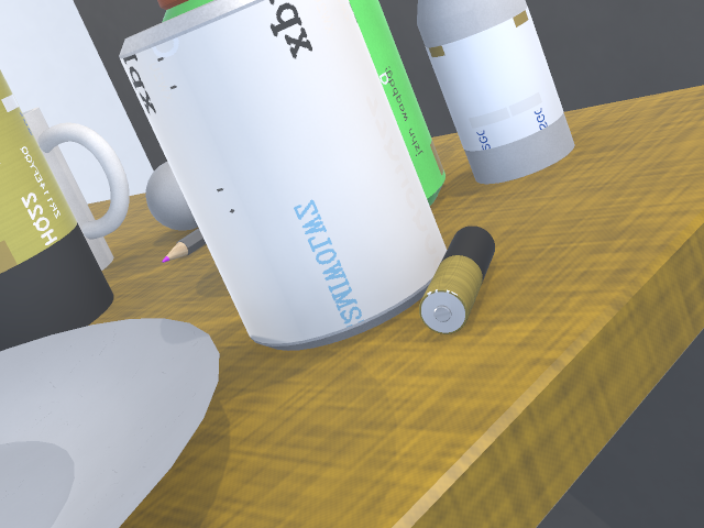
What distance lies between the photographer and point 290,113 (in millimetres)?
300

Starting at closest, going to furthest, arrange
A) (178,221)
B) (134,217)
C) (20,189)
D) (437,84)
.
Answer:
(20,189) → (178,221) → (134,217) → (437,84)

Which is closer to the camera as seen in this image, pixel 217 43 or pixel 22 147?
pixel 217 43

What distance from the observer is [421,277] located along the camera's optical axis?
0.33 metres

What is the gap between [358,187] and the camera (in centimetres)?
31.2

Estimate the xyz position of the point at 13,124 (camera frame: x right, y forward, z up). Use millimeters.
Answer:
(-150, 456, 62)

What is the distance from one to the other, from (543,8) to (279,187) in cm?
60.5

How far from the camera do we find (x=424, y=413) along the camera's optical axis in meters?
0.26

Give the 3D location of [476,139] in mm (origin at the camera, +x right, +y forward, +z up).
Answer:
(51, 417, 51)

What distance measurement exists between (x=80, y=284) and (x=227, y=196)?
0.597ft

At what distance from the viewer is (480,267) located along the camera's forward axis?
313mm

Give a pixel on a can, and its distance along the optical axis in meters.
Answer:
(289,165), 0.304 meters

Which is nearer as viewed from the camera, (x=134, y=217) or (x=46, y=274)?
(x=46, y=274)

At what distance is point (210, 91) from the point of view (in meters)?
0.30

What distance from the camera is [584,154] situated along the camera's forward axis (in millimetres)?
410

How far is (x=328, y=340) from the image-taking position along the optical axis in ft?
1.06

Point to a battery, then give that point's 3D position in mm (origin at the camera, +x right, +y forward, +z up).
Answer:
(458,281), at (31, 297, -5)

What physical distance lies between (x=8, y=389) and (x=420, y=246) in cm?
16.3

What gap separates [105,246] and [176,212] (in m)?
0.05
